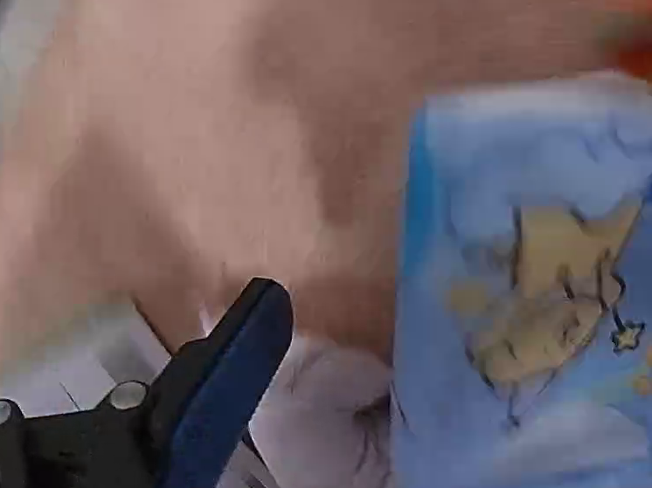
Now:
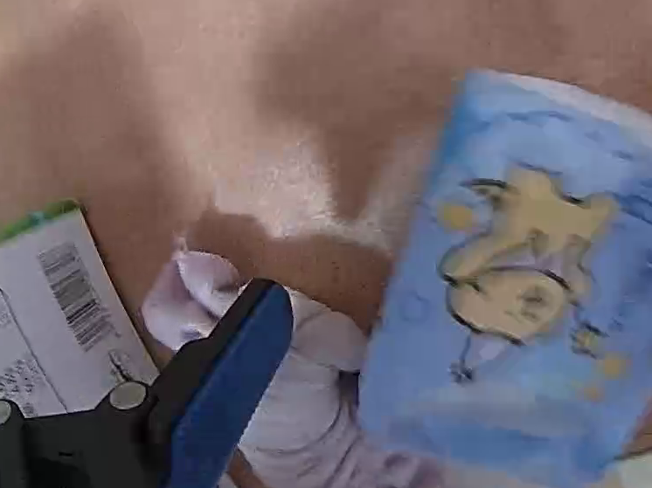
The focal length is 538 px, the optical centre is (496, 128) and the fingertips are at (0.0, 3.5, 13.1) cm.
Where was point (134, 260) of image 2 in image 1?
[179, 334]
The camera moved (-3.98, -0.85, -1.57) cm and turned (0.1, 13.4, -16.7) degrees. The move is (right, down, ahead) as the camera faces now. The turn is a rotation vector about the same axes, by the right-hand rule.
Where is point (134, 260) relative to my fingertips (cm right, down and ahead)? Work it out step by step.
In image 1: (179, 334)
Lens distortion: too large to triangulate
Depth by eye: about 13.8 cm
Right of the camera: about -11.5 cm
Down from the camera: about 4.2 cm
Offset = (right, down, depth) - fingertips = (-11.5, 4.2, 13.8) - (0.0, 3.5, 13.1) = (-11.5, 0.7, 0.7) cm
Between the fingers? no
